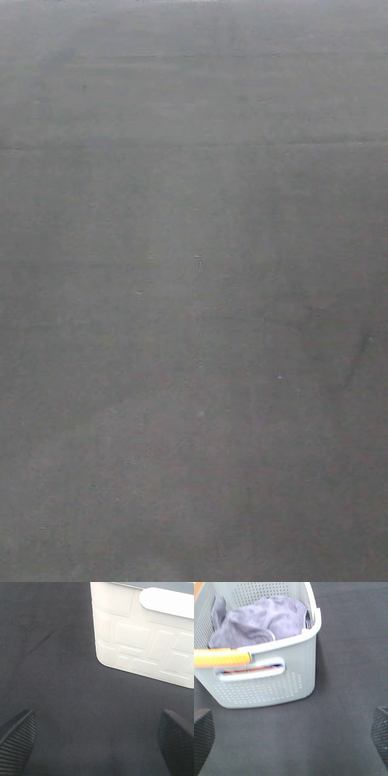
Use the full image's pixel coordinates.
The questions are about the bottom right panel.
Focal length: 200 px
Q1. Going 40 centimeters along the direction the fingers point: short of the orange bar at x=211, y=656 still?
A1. No.

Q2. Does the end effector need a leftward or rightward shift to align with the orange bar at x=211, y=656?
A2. Left.

